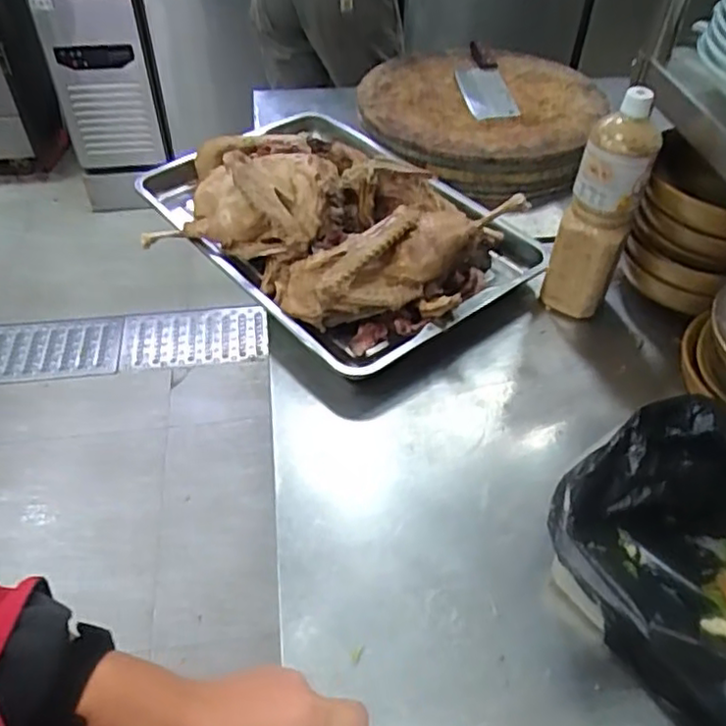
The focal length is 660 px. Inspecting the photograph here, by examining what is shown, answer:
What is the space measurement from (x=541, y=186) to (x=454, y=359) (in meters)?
0.46

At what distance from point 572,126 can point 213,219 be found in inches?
26.96

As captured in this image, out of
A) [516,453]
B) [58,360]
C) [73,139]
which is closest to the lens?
[516,453]

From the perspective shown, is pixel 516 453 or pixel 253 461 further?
pixel 253 461

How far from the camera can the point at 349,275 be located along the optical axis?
0.87 metres

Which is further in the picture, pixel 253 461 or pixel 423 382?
pixel 253 461

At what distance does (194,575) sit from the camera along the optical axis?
61.05 inches

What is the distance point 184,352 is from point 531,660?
1.65 m

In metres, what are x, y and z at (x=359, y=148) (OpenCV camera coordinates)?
(-0.006, -0.393, 1.210)

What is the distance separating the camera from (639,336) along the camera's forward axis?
3.101 feet

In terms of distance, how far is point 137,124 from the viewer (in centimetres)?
234.5

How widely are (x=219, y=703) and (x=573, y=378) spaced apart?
2.118 feet

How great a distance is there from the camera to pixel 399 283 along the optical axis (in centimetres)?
88.7

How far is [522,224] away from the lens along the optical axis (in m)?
1.13

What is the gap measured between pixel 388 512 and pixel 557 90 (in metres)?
1.01

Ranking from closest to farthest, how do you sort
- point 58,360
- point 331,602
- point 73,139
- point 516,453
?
point 331,602, point 516,453, point 58,360, point 73,139

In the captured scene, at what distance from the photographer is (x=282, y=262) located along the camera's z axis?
97.6 centimetres

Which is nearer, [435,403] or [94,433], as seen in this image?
[435,403]

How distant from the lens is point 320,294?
0.84 meters

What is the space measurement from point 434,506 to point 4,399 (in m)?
1.63

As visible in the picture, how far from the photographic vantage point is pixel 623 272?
1.02 m

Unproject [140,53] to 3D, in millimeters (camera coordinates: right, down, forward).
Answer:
(-728, -1014, 2165)

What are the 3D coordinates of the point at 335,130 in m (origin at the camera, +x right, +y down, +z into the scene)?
(-0.052, -0.434, 1.237)
